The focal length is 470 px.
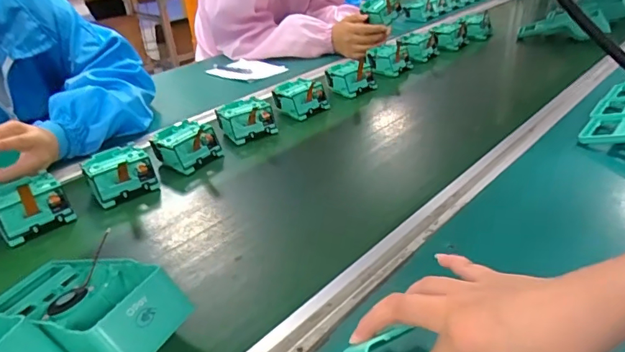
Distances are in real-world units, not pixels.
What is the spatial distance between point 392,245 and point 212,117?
41.1 centimetres

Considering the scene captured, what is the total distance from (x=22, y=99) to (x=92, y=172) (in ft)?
0.996

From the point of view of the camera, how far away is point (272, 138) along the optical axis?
710 mm

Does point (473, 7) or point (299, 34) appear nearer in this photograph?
point (299, 34)

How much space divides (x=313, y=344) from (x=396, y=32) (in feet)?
3.355

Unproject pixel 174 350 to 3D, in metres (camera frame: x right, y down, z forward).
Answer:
(-0.109, 0.138, 0.371)

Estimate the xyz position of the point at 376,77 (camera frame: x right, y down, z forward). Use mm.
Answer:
(123, -188, 896)

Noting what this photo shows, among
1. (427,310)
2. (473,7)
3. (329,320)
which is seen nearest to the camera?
(427,310)

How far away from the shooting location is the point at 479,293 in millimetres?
288

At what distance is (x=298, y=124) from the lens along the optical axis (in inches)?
29.64

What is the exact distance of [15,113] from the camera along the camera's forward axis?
2.493ft

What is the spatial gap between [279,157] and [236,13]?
53.6 centimetres

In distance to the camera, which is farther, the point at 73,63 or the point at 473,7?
the point at 473,7

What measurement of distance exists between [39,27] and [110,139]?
0.209 metres

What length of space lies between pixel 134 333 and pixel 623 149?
590 mm

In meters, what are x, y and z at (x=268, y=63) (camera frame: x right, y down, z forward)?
(-0.096, -0.247, 1.033)

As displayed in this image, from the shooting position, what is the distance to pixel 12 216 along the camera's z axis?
52.3 cm

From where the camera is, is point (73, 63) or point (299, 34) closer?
point (73, 63)

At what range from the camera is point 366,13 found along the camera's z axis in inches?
38.15

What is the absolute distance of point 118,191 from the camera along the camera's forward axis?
0.580 meters

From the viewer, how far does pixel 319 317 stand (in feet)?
1.291

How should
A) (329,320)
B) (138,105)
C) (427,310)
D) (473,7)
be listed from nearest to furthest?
(427,310), (329,320), (138,105), (473,7)

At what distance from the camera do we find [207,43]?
1.153 metres
